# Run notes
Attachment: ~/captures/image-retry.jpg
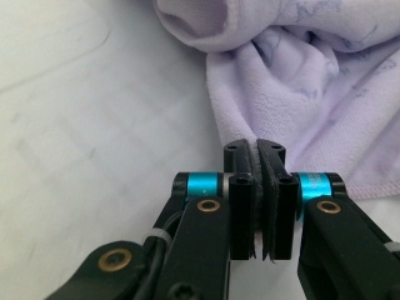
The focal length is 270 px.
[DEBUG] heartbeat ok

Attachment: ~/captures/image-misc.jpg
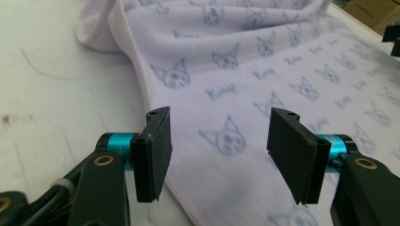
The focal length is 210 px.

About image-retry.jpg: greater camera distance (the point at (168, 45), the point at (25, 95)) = The point at (168, 45).
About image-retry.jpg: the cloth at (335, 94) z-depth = 16.1 centimeters.
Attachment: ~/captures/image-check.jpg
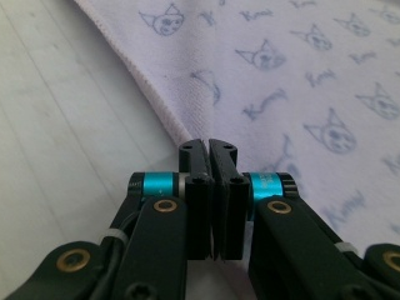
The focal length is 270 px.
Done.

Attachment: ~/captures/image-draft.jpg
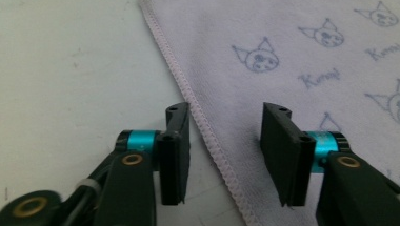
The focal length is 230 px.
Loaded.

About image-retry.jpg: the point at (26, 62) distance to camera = 15.3 centimeters.
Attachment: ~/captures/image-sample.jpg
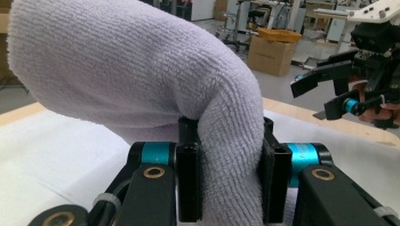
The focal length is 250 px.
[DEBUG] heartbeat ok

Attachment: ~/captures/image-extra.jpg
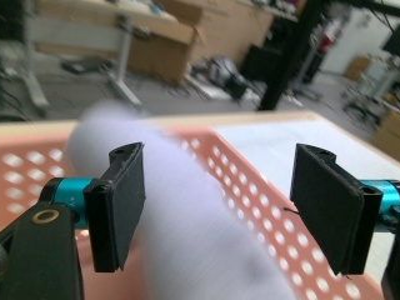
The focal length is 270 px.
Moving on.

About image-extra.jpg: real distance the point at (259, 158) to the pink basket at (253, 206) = 21.6 centimeters.
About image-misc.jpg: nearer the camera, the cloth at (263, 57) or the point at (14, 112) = The point at (14, 112).
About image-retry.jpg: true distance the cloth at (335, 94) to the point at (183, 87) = 9.4 centimeters.
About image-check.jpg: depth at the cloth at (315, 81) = 17.7 centimeters.
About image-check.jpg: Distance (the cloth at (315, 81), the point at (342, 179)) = 7.3 centimeters.
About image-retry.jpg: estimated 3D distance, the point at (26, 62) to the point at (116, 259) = 13.8 centimeters.
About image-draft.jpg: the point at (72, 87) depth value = 12.4 centimeters.
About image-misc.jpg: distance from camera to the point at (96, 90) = 13.0 centimeters.
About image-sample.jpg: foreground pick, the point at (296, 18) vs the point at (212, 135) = The point at (212, 135).
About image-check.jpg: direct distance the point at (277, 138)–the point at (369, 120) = 7.9 centimeters.
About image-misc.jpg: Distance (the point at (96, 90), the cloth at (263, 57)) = 15.7 centimeters.
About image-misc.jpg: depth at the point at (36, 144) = 10.2 centimeters.
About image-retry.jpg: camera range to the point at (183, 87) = 15.7 centimeters.
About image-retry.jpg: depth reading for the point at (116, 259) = 5.9 centimeters.
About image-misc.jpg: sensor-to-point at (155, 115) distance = 8.8 centimeters.
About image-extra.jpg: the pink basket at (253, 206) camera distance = 25.4 centimeters.
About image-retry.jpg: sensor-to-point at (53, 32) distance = 16.7 centimeters.
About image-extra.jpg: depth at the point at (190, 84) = 257.5 centimeters.
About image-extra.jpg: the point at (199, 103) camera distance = 230.7 centimeters.
